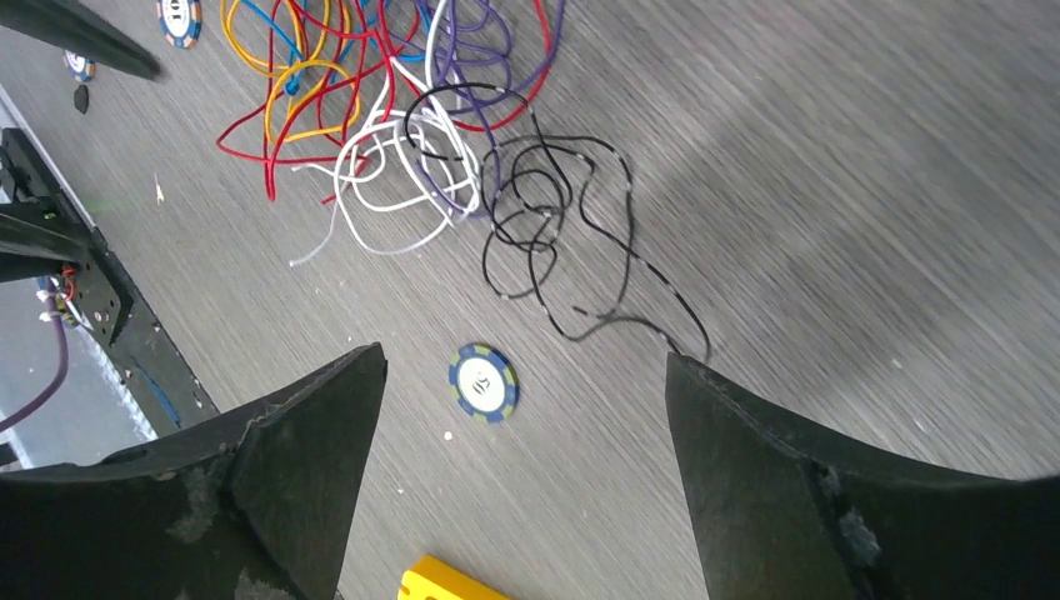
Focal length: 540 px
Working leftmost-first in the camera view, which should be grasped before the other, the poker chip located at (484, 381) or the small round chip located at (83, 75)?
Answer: The small round chip.
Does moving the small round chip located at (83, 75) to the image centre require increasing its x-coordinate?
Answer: Yes.
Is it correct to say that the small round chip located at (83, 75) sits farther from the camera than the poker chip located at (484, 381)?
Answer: Yes.
